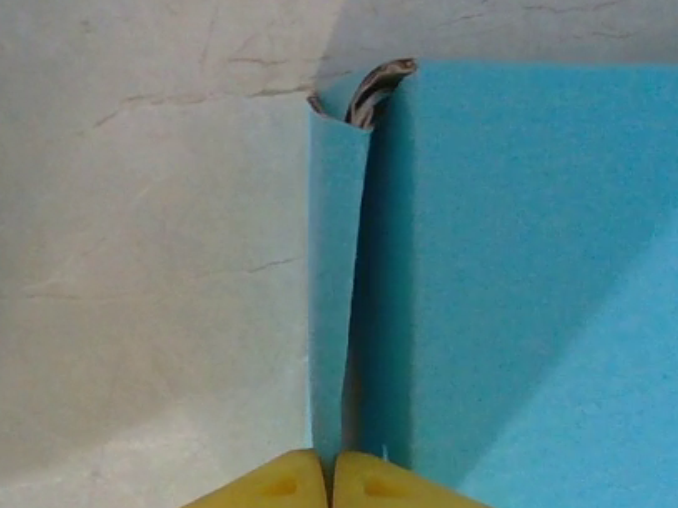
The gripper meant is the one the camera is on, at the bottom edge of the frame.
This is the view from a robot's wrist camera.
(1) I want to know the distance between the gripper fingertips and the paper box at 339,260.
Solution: 3 centimetres
